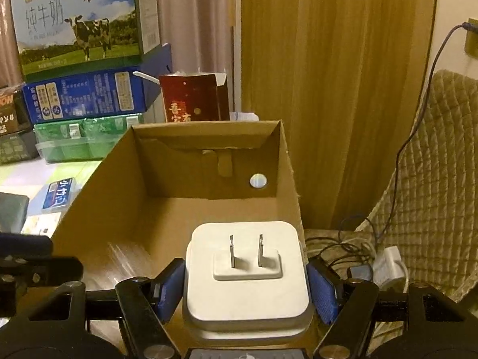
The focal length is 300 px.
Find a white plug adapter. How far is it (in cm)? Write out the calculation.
Position in the image: (246, 280)
Endpoints: (185, 285), (306, 282)
Size in the image = sqrt((306 - 185)**2 + (285 - 282)**2) = 121 px
Physical size ~ 5.0 cm
Distance = focal length * physical size / size in the image = 300 * 5.0 / 121 = 12.4 cm
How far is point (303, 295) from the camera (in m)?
0.114
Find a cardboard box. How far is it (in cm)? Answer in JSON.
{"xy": [92, 17], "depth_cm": 38.9}
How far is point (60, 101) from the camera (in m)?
0.487
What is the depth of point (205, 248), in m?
0.133
